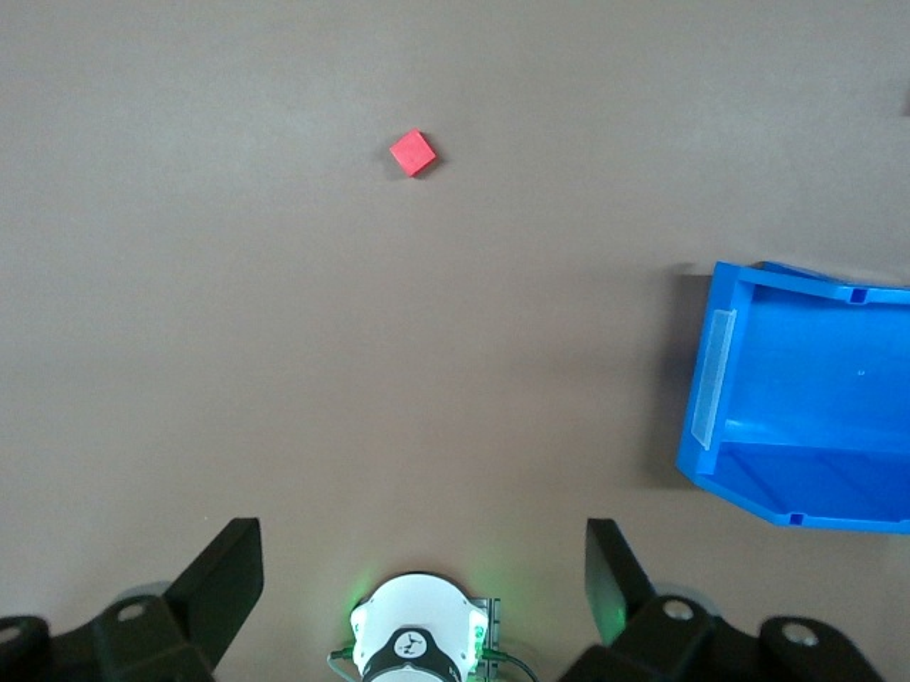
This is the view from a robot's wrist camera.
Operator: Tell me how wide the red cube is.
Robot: 39 millimeters
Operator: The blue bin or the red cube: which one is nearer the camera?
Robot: the red cube
